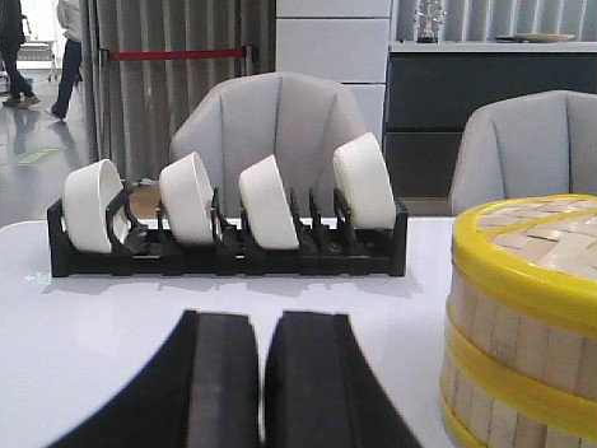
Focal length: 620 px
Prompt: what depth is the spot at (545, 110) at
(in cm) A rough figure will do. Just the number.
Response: 113

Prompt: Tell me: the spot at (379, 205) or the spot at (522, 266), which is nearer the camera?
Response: spot at (522, 266)

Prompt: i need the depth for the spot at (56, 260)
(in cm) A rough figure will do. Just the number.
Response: 69

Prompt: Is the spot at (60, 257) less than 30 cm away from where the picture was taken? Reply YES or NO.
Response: NO.

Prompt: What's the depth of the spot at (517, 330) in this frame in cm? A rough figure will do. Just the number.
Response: 37

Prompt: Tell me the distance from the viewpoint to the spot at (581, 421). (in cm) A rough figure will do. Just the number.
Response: 36

